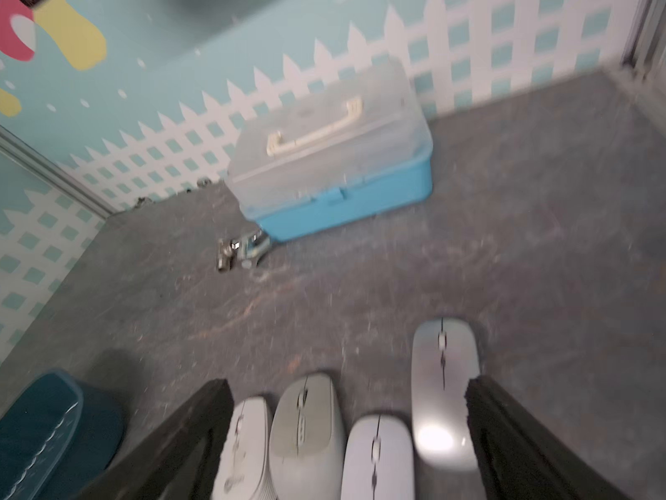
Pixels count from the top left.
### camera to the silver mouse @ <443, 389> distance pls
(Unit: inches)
9.1 inches.

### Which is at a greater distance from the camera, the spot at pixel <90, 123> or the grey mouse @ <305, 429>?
The spot at pixel <90, 123>.

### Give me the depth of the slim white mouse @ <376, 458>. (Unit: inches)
9.0 inches.

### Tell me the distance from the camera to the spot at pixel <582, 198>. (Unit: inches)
11.3 inches.

